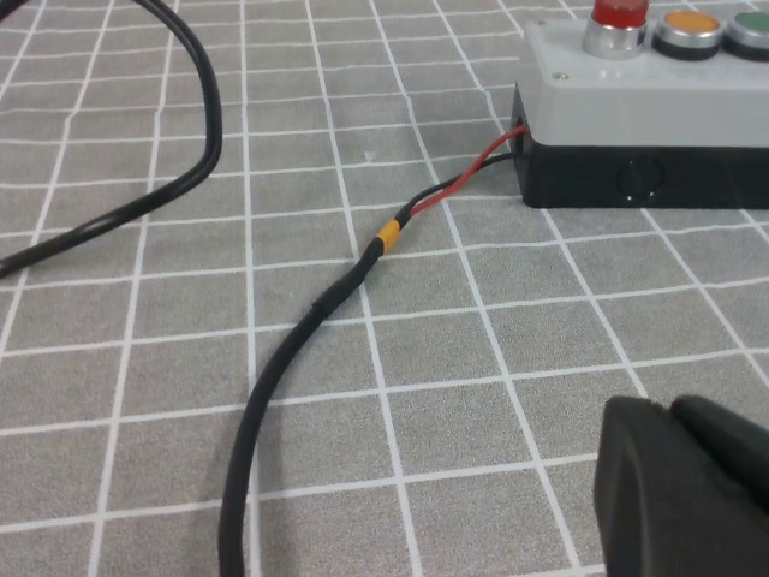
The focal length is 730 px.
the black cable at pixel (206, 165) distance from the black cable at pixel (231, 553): 0.165 m
